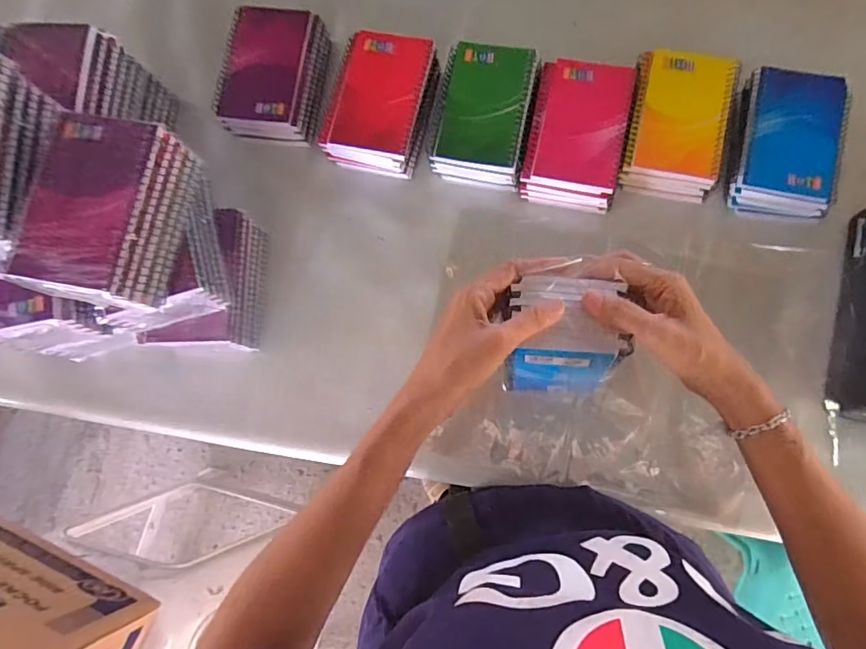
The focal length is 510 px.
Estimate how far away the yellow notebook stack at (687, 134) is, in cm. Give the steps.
Edges: (691, 53), (667, 198)
Physical size ≈ 15.0 cm
Apparent size = √((691 - 667)² + (198 - 53)²) = 147 px
Distance from the camera = focal length × physical size / apparent size = 510 × 15.0 / 147 = 52.0 cm
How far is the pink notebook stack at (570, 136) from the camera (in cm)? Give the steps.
Edges: (591, 62), (564, 207)
Physical size ≈ 15.2 cm
Apparent size = √((591 - 564)² + (207 - 62)²) = 147 px
Distance from the camera = focal length × physical size / apparent size = 510 × 15.2 / 147 = 52.7 cm
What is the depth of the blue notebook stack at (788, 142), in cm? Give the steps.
Edges: (799, 71), (778, 216)
Physical size ≈ 14.7 cm
Apparent size = √((799 - 778)² + (216 - 71)²) = 147 px
Distance from the camera = focal length × physical size / apparent size = 510 × 14.7 / 147 = 51.0 cm
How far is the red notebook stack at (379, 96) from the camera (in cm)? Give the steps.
Edges: (399, 34), (362, 170)
Physical size ≈ 14.7 cm
Apparent size = √((399 - 362)² + (170 - 34)²) = 141 px
Distance from the camera = focal length × physical size / apparent size = 510 × 14.7 / 141 = 53.2 cm
